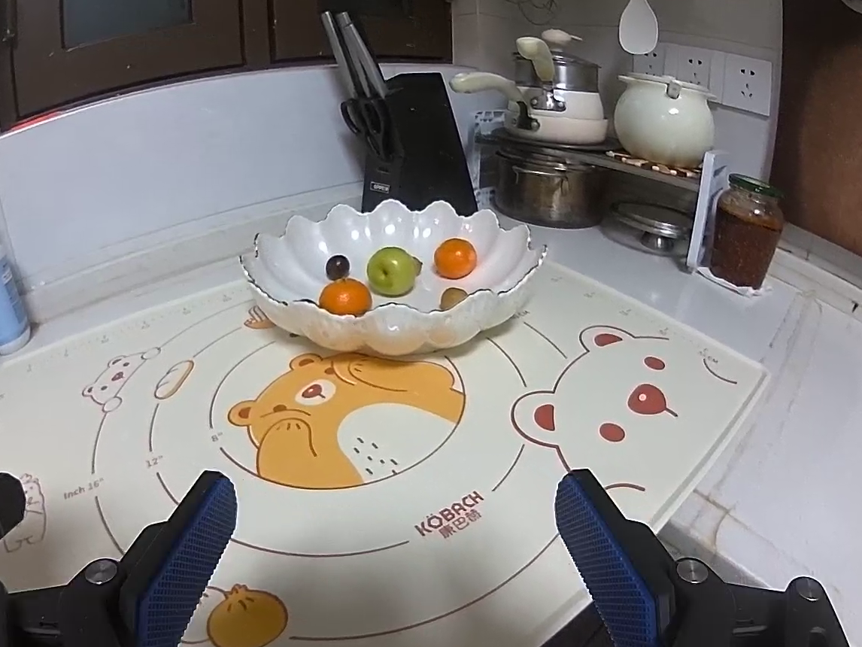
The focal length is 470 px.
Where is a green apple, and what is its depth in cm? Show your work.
Location: (390, 268)
Edge pixels: (367, 271), (417, 271)
Size in pixels = 417 - 367 = 50 px
Actual size: about 4.9 cm
Depth = focal length * actual size / size in pixels = 470 * 4.9 / 50 = 46.1 cm
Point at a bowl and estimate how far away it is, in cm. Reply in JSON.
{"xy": [285, 268], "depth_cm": 47.9}
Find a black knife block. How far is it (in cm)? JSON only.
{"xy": [423, 167], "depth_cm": 60.9}
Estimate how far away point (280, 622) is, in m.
0.196
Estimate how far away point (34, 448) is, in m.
0.291
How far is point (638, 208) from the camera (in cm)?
64.2
